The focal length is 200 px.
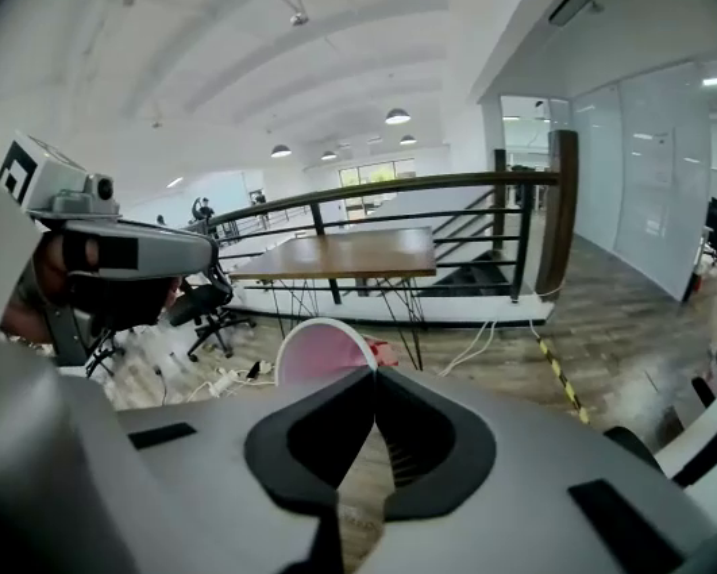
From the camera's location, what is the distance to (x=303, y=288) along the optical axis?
1.800m

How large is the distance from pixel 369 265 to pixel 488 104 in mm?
3731

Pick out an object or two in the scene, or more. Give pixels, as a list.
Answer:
- pink dish (315, 350)

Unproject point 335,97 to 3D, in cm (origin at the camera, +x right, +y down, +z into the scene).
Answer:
(-67.7, -477.4, 394.8)

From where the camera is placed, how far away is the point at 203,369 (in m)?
1.423

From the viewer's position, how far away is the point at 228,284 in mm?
1636

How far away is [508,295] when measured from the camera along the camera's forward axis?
1417 millimetres

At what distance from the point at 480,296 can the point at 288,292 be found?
1765mm

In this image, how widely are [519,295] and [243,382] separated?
2053 mm

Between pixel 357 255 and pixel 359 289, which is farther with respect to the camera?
pixel 359 289

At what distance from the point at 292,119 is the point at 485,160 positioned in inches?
207.08

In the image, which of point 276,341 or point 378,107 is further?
point 378,107

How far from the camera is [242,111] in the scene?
369.4cm

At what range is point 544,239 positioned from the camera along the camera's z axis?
1.069m

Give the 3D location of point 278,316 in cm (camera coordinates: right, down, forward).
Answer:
(-74.3, 28.3, 186.2)

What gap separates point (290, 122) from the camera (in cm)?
473.8

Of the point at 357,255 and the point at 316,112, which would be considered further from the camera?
the point at 316,112

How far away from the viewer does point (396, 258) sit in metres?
0.801
